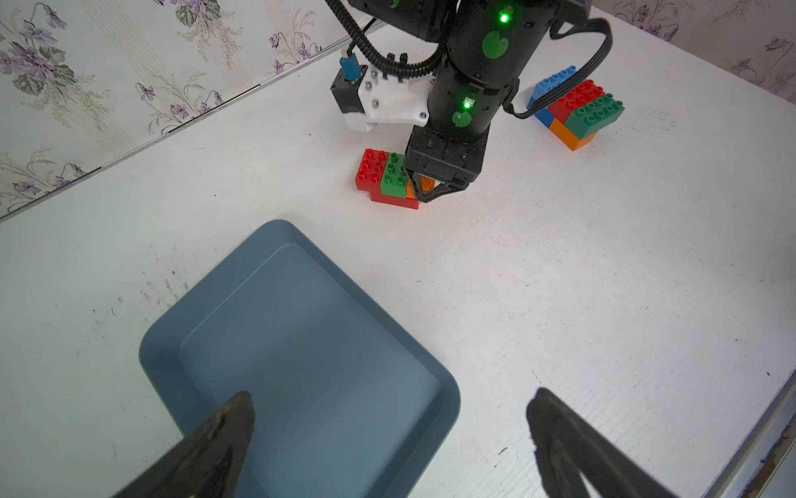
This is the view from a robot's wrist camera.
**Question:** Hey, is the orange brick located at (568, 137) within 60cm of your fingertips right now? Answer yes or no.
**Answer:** yes

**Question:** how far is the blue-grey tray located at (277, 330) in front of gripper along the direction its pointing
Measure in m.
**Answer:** 0.172

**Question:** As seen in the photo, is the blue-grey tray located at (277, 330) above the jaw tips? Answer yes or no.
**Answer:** yes

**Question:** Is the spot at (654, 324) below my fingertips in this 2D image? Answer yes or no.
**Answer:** no

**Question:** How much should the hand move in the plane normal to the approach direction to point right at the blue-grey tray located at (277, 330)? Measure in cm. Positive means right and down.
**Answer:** [-12.6, 12.9]

